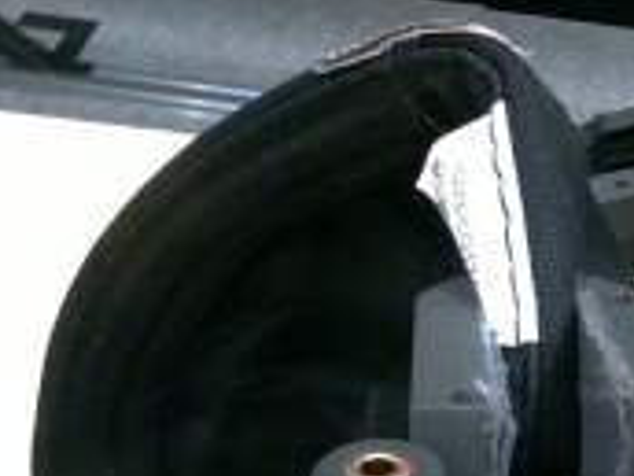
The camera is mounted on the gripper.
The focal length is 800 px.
**how far apart the surface at x=5, y=167 and the surface at x=12, y=149
[1] 1.5 centimeters [2] 7.7 centimeters [3] 2.6 centimeters [4] 4.5 centimeters**
1

**Give me the depth of the surface at x=57, y=215.
[1] 41.0 centimeters [2] 82.7 centimeters**
1

**Give me the range from the camera to the surface at x=12, y=149.
[1] 28.9 centimeters [2] 12.2 centimeters [3] 44.5 centimeters [4] 18.8 centimeters**
3

**Checking: how far is the surface at x=617, y=223 from my camera right now?
[1] 13.7 centimeters [2] 22.2 centimeters [3] 8.5 centimeters [4] 5.3 centimeters**
2

**What's the distance from my viewpoint to the surface at x=5, y=167?
[1] 43.4 centimeters [2] 62.1 centimeters**
1

**Measure how far the surface at x=617, y=223 and the surface at x=57, y=215 are from each other.
[1] 13.2 centimeters [2] 28.0 centimeters**
2

